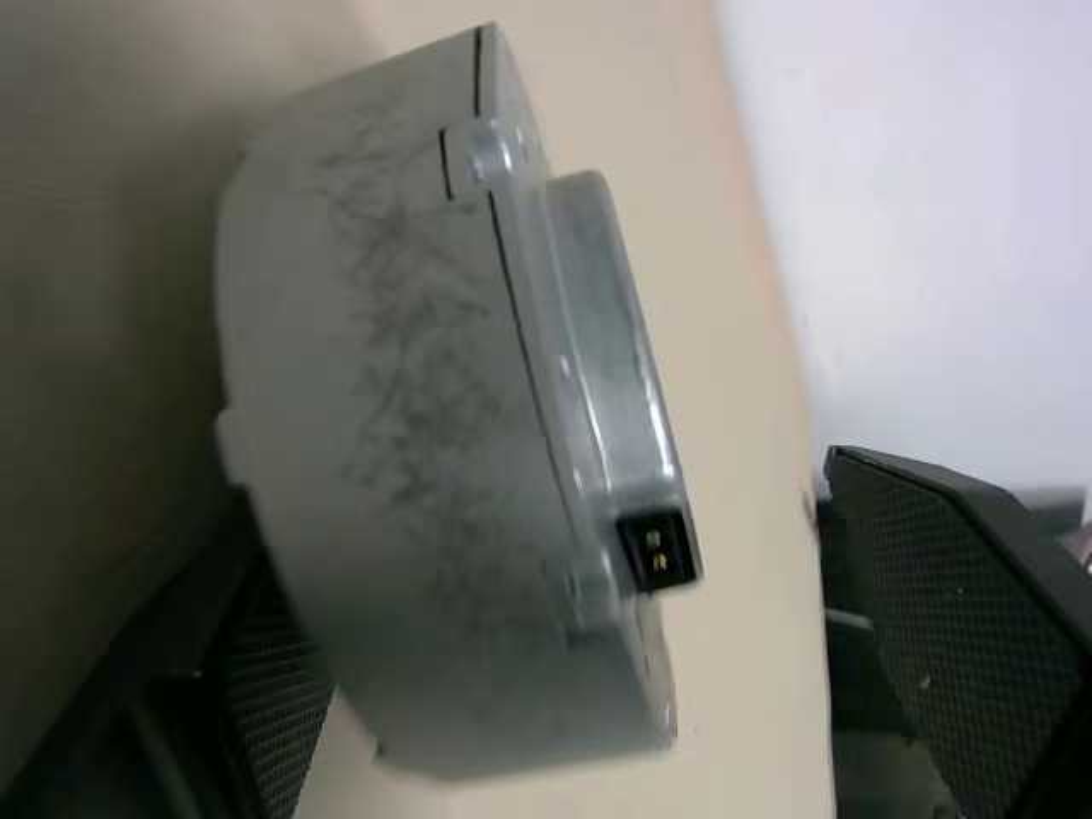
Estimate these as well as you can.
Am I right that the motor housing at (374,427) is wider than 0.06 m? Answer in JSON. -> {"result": false}
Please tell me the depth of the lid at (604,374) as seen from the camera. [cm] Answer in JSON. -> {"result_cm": 6.4}
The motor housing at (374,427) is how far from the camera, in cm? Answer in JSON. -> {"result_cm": 5.9}
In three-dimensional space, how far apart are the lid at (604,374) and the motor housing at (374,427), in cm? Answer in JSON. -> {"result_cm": 2.2}
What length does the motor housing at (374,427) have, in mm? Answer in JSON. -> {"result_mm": 80}
